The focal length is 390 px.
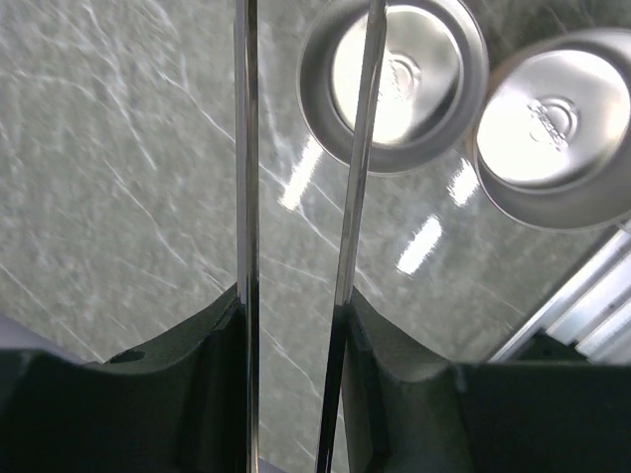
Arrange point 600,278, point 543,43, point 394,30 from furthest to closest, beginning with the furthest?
point 600,278, point 394,30, point 543,43

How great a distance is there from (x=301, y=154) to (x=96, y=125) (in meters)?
0.204

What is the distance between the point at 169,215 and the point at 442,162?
0.263 m

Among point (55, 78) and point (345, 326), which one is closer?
point (345, 326)

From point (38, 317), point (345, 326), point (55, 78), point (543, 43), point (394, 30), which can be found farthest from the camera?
point (38, 317)

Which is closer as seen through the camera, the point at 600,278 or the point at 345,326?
the point at 345,326

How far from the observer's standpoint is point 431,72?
0.935ft

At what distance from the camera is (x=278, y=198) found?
0.355m

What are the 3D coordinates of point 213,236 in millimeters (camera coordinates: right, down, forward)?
(-102, 0, 388)

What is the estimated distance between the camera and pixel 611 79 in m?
0.256

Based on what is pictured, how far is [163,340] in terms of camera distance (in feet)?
0.279

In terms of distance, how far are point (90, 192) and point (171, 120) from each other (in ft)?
0.426

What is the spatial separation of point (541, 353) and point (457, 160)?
7.54 inches

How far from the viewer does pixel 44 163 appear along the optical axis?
401 mm

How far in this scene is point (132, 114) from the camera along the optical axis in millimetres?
356

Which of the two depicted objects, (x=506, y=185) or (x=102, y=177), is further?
(x=102, y=177)

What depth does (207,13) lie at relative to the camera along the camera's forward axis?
30.7cm

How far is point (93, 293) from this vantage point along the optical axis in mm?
459

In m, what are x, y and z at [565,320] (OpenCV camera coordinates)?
(0.219, 0.073, 0.336)

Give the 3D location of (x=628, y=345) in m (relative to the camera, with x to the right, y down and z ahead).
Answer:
(0.269, 0.093, 0.330)

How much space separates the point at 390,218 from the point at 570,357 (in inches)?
8.06

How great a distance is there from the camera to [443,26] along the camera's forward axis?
0.272 metres

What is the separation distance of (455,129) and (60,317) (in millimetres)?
509
